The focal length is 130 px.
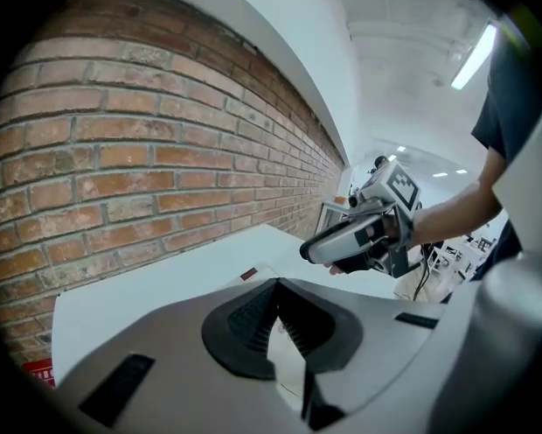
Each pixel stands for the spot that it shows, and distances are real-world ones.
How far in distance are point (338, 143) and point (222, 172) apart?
124.4 centimetres

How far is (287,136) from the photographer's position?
602 mm

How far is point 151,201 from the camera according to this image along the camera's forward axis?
0.254 meters

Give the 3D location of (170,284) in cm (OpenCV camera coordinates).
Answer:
(-24.7, 16.6, 25.9)

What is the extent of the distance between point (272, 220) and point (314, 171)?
0.628m

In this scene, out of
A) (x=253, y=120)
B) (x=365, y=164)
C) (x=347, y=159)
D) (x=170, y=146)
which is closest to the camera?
(x=170, y=146)

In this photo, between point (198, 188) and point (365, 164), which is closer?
point (198, 188)

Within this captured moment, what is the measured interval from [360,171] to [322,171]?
279.0 cm

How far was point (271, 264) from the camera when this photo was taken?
40.0 cm

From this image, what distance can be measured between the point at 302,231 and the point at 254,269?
1.094 m

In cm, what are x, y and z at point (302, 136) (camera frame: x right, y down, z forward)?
(19.5, -49.4, 72.5)

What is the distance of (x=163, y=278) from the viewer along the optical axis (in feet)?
0.872

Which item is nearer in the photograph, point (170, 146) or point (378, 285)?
point (170, 146)

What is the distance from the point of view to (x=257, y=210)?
601 mm

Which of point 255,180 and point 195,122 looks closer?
point 195,122

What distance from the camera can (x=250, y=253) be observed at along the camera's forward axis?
43.9 cm

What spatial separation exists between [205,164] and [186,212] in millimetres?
145

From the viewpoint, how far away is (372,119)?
5.952ft

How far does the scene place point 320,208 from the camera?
63.85 inches

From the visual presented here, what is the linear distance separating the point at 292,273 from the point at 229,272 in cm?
18.2

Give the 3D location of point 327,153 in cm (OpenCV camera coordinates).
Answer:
(58.4, -66.0, 122.6)

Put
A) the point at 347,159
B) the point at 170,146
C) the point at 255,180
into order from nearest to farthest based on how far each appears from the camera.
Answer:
the point at 170,146 < the point at 255,180 < the point at 347,159

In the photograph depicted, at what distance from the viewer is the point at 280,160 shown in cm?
62.1
